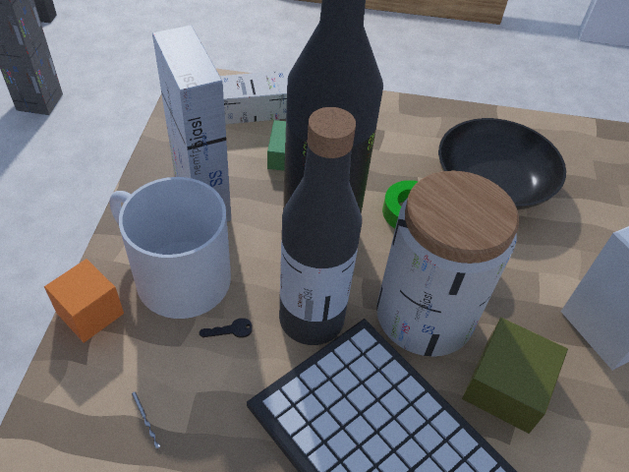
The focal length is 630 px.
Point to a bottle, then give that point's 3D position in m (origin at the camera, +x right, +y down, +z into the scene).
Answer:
[320,234], at (0.004, -0.001, 0.450)

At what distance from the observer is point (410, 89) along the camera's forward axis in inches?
77.37

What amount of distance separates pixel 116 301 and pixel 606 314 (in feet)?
1.380

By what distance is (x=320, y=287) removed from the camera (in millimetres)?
493

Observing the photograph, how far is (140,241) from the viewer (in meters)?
0.580

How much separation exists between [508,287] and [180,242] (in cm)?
32.1

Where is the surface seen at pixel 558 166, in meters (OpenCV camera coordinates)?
(0.258, -0.073, 0.686)

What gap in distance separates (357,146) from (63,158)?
4.565 feet

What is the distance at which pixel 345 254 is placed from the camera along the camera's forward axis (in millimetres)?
470

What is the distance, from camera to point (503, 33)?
218.5cm

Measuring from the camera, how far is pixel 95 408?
1.682 feet

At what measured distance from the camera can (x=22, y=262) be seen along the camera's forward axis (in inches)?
57.97

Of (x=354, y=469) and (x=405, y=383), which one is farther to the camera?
(x=405, y=383)

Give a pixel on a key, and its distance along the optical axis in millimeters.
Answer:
(233, 328), 565 millimeters

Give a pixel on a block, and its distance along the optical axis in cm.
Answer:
[85,300], 52.7 cm

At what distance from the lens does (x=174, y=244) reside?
2.033 feet

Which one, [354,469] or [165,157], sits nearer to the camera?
[354,469]

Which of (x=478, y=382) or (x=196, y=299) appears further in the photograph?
(x=196, y=299)

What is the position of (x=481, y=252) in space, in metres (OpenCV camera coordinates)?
(0.116, 0.011, 0.450)

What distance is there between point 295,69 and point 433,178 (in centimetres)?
13.6
